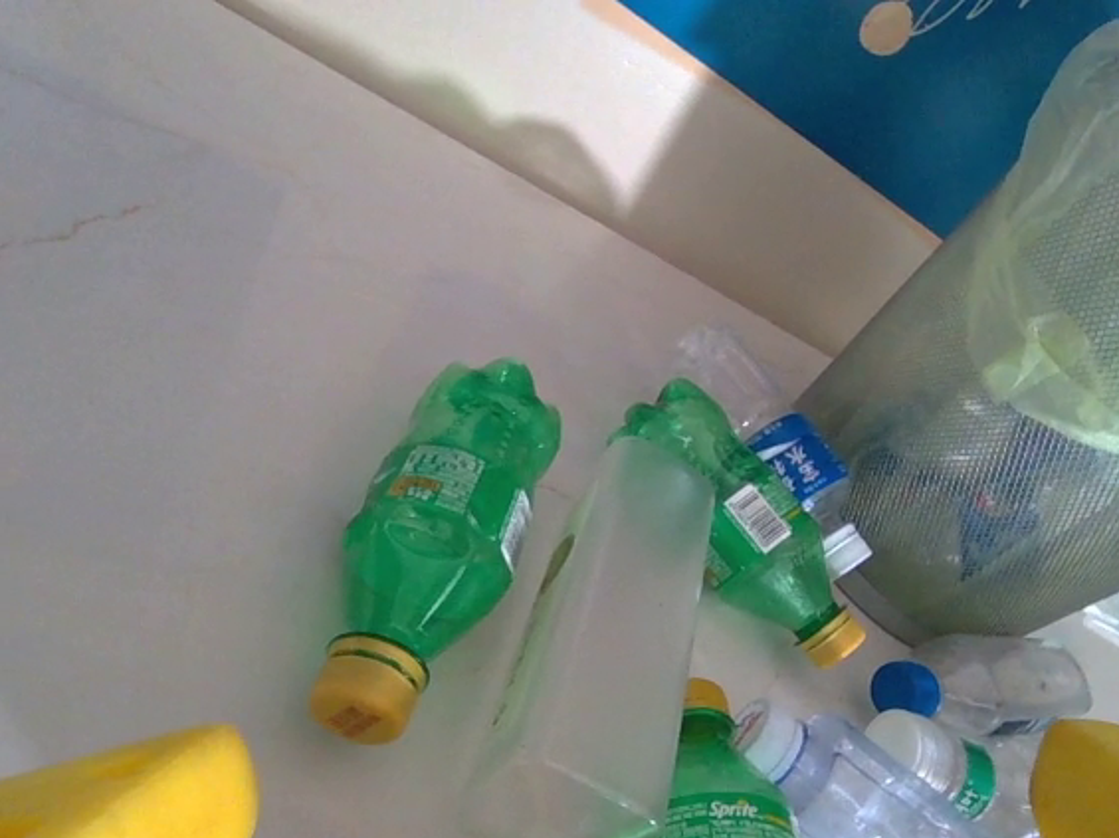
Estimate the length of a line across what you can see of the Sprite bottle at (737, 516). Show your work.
Physical size ~ 15.4 cm
Edge pixels: (659, 396), (832, 662)
Apparent size = sqrt((832 - 659)**2 + (662 - 396)**2) = 317 px
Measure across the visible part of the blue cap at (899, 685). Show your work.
Physical size ~ 3.3 cm
Edge pixels: (871, 682), (940, 691)
Apparent size = sqrt((940 - 871)**2 + (691 - 682)**2) = 70 px
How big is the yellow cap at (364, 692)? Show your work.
Physical size ~ 3.0 cm
Edge pixels: (344, 735), (388, 642)
Apparent size = sqrt((388 - 344)**2 + (735 - 642)**2) = 103 px
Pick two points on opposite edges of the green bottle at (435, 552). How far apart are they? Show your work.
Physical size ~ 5.4 cm
Edge pixels: (360, 512), (505, 589)
Apparent size = sqrt((505 - 360)**2 + (589 - 512)**2) = 164 px
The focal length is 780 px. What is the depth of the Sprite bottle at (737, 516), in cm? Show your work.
Depth = focal length * physical size / apparent size = 780 * 15.4 / 317 = 37.9 cm
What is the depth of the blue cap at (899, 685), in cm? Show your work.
Depth = focal length * physical size / apparent size = 780 * 3.3 / 70 = 36.8 cm
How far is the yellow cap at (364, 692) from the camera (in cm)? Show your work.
Depth = focal length * physical size / apparent size = 780 * 3.0 / 103 = 22.7 cm
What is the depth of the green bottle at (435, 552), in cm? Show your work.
Depth = focal length * physical size / apparent size = 780 * 5.4 / 164 = 25.7 cm
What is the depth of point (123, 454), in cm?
26.7
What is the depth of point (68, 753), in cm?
20.7
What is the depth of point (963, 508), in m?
0.415
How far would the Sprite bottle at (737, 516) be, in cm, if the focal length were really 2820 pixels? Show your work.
Depth = focal length * physical size / apparent size = 2820 * 15.4 / 317 = 137.0 cm
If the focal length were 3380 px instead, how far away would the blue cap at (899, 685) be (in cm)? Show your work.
Depth = focal length * physical size / apparent size = 3380 * 3.3 / 70 = 159.3 cm
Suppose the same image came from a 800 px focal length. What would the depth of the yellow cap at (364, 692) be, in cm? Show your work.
Depth = focal length * physical size / apparent size = 800 * 3.0 / 103 = 23.3 cm
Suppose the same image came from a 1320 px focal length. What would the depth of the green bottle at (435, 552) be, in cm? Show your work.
Depth = focal length * physical size / apparent size = 1320 * 5.4 / 164 = 43.5 cm
